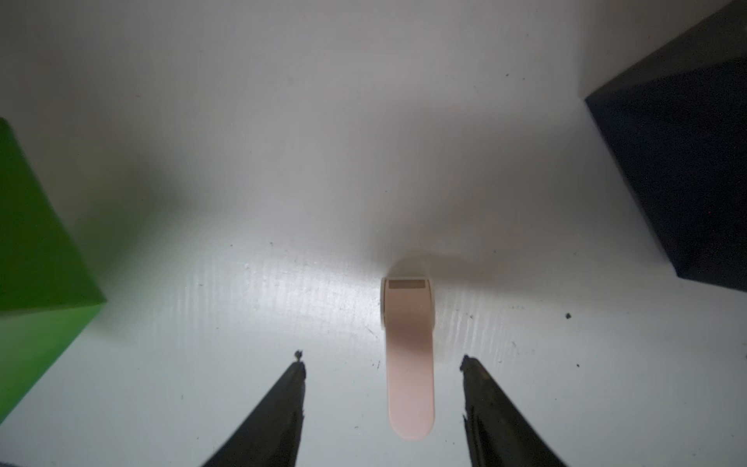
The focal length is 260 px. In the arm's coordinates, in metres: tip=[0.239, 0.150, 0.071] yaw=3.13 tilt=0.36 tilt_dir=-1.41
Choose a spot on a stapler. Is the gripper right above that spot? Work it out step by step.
Stapler: at (409, 364)
Spot straight below the gripper: (385, 339)
Offset right in the image ~ 0.011 m
Offset up in the image ~ -0.010 m
Image right, in the arm's axes = (cos(yaw), sin(yaw)) = (cos(3.13), sin(3.13)) = (-1.000, 0.012)
Image up, in the arm's axes = (-sin(yaw), cos(yaw)) = (-0.012, -1.000)
Move = offset right * image right + offset up * image up = 0.011 * (-1.000, 0.012) + (-0.010) * (-0.012, -1.000) = (-0.011, 0.010) m
Target = tip + move = (0.239, 0.150) + (-0.011, 0.010) = (0.228, 0.160) m
Length of the move = sqrt((-0.011)**2 + 0.010**2) = 0.015 m
Lined up (within 0.02 m)? 0.015 < 0.02, so yes
